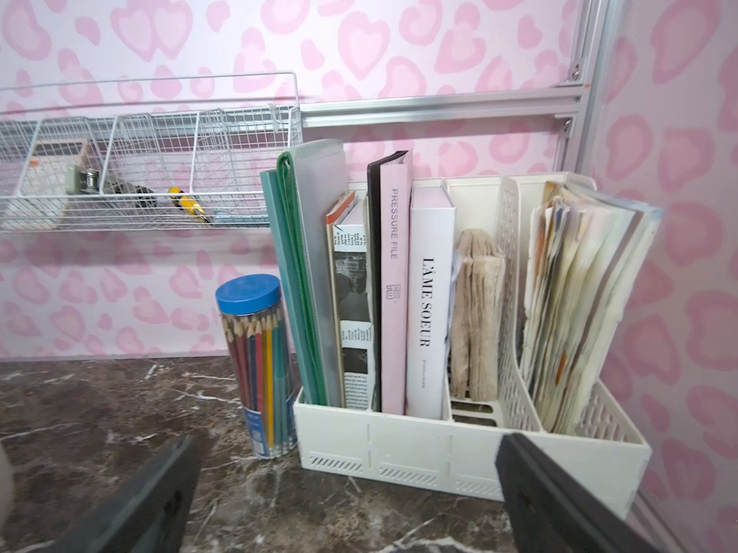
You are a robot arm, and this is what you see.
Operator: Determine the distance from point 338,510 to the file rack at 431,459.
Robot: Roughly 11.0 cm.
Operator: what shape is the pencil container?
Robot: it's a tall, upright cylinder.
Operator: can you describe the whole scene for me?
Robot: a white plastic organizer holding books, folders and worn papers stands on a dark marbled surface, with a tub of pencils beside it. behind it is a wall covered in a pink heart pattern, with a wire basket holding a few small items at the upper left. two dark, blurry gripper fingers show at the bottom.
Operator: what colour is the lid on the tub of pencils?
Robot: bright blue
